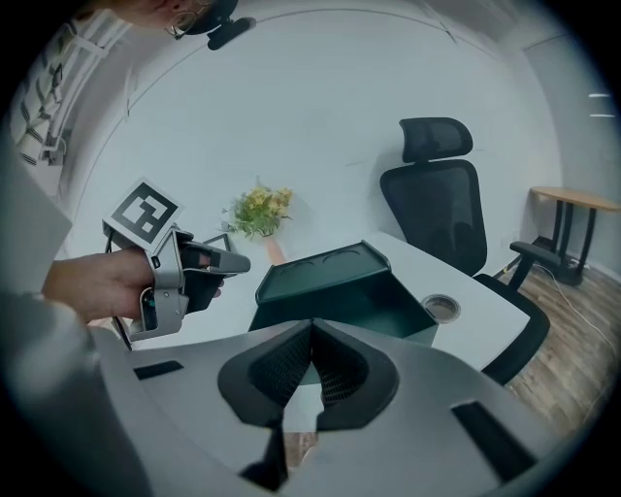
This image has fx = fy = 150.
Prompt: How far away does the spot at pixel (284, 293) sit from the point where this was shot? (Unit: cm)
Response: approx. 25.3 cm

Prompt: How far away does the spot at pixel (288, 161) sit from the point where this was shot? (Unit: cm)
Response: approx. 54.9 cm

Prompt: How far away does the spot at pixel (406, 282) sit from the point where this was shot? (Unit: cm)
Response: approx. 27.4 cm

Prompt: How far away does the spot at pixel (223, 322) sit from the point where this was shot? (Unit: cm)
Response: approx. 32.3 cm

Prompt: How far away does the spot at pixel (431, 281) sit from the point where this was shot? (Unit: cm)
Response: approx. 24.4 cm

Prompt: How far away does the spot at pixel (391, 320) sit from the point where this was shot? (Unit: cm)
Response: approx. 20.1 cm

